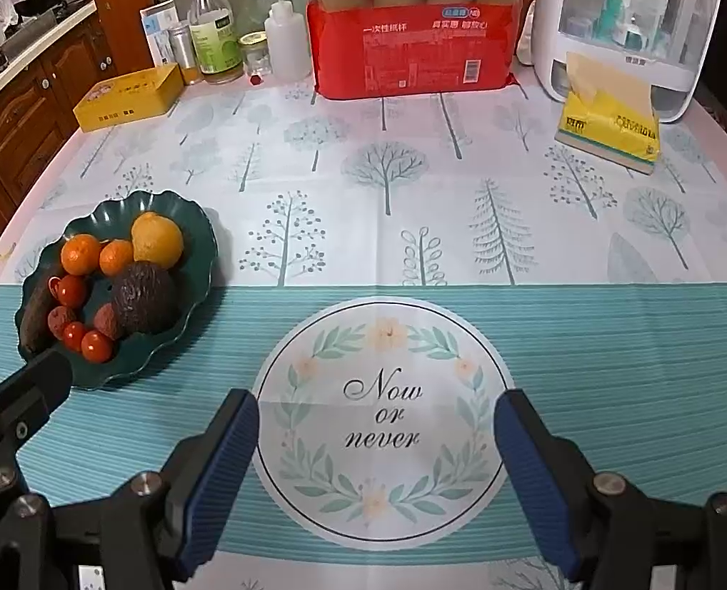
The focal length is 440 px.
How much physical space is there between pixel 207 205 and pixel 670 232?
521 mm

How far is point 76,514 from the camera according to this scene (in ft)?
0.233

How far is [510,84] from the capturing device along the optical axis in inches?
22.98

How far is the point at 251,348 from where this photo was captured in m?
0.352

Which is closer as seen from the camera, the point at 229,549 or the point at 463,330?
the point at 229,549

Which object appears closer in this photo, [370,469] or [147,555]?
[147,555]

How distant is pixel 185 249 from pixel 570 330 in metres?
0.368

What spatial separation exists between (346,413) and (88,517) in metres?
0.252

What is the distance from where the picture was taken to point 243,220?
0.440 meters

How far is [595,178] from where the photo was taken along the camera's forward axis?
1.476 feet

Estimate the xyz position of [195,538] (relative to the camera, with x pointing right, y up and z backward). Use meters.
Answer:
(-0.034, -0.050, -0.074)

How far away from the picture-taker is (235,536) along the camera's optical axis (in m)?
0.264

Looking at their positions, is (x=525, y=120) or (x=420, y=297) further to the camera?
(x=525, y=120)

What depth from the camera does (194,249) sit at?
0.403 m

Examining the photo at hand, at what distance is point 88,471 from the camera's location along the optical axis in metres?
0.289

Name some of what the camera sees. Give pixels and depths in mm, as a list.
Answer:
- dark green scalloped plate [198, 275]: 380 mm
- dark avocado [144, 297]: 325 mm

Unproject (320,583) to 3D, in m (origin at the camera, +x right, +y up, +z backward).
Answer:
(-0.030, -0.192, -0.243)

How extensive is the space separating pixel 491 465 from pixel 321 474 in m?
0.120
